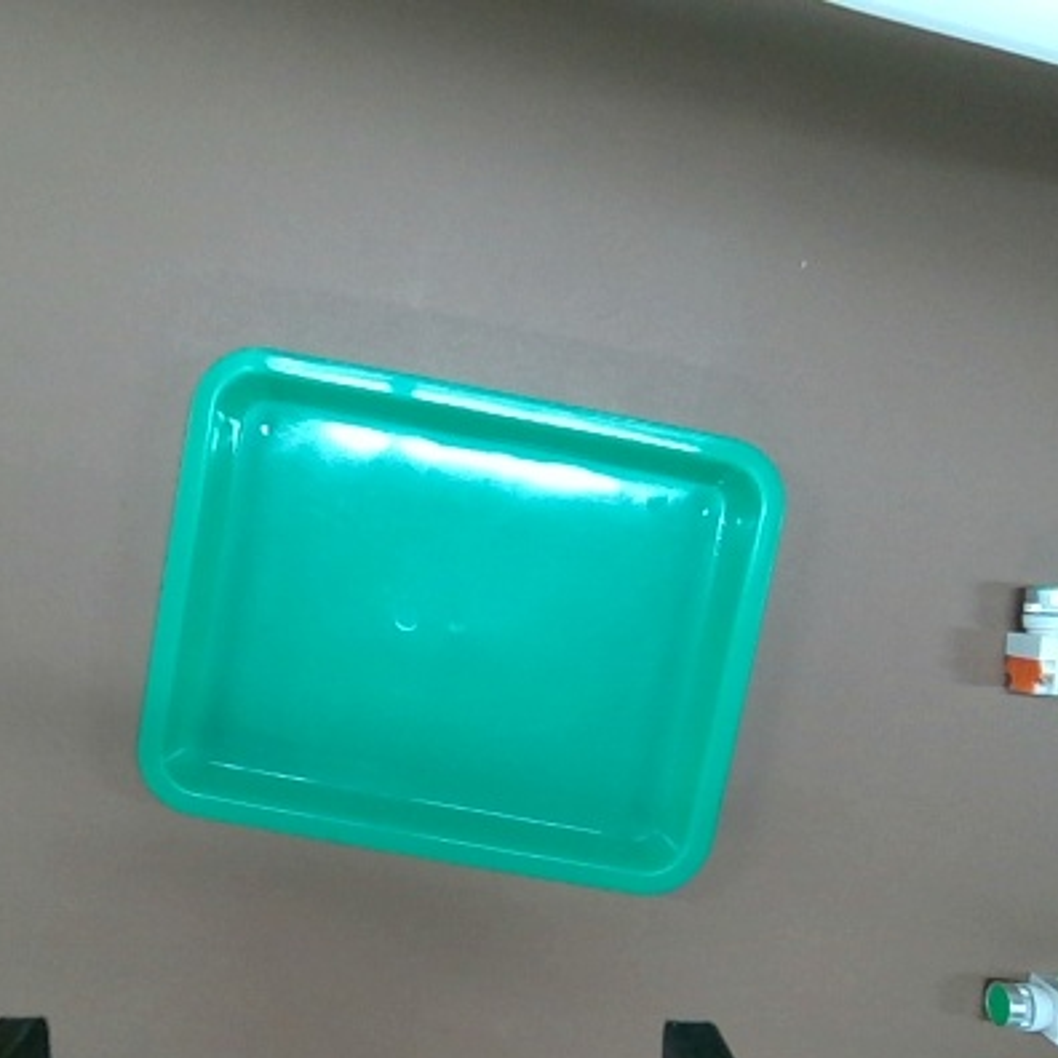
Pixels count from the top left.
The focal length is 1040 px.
* **the green tray seen at (460,615) width across:** 0.33 m
